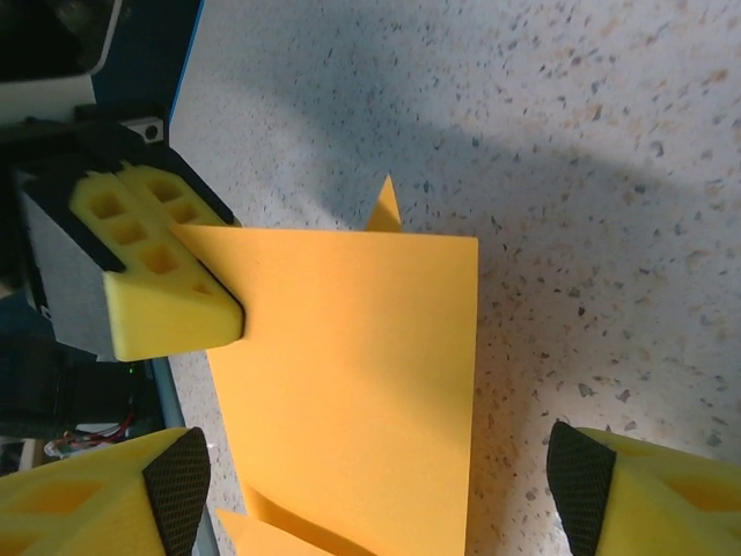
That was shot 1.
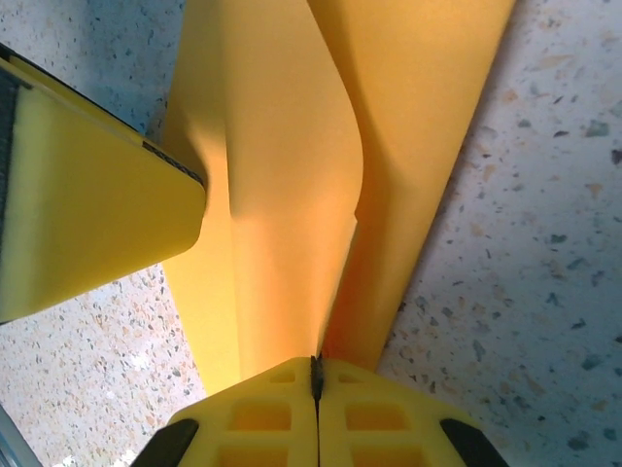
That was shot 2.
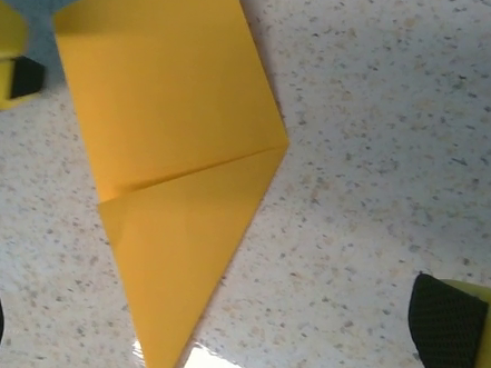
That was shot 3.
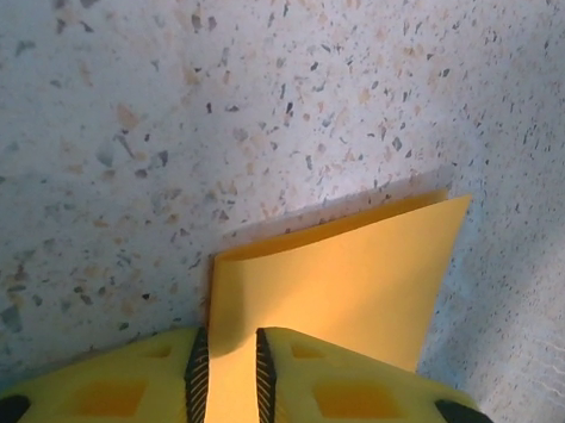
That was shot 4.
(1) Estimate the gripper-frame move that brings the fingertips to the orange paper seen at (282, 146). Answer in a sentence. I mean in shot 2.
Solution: Along the gripper's own axes, the orange paper seen at (282, 146) is offset from the fingertips by 9 millimeters left, 51 millimeters up and 25 millimeters forward.
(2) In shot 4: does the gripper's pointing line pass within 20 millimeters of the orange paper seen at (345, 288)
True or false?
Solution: false
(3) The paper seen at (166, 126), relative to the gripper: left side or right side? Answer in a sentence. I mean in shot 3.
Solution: Relative to the end effector, the paper seen at (166, 126) falls on the left.
